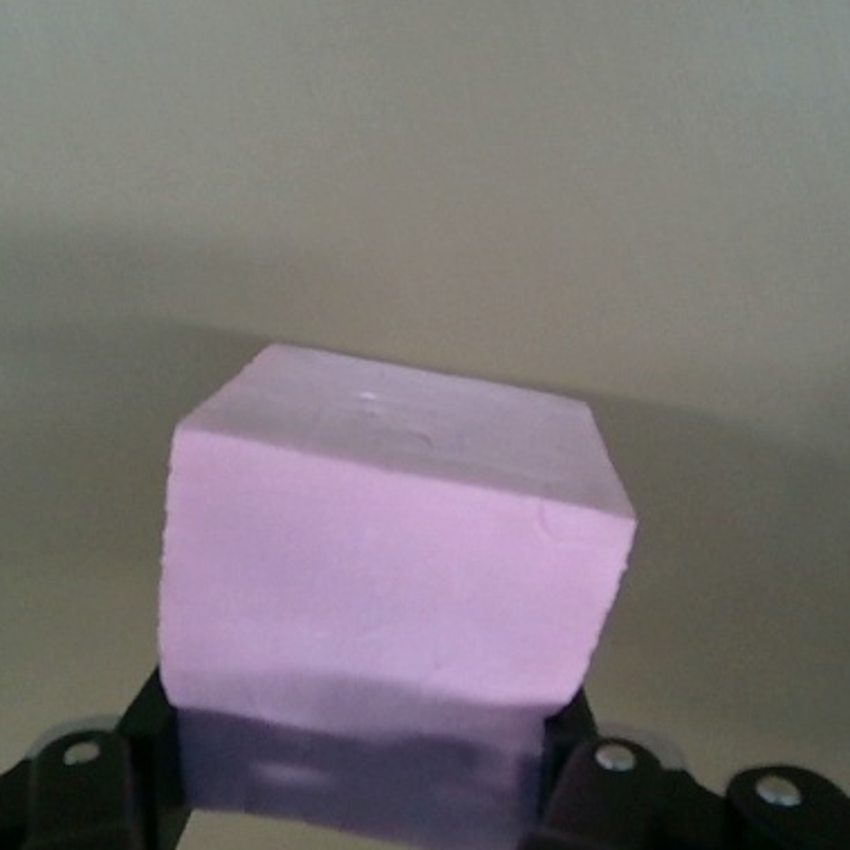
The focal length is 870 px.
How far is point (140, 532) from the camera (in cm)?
27.0
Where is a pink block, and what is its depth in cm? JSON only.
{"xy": [398, 543], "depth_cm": 12.1}
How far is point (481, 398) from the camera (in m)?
0.17
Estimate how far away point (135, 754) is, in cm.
12.0
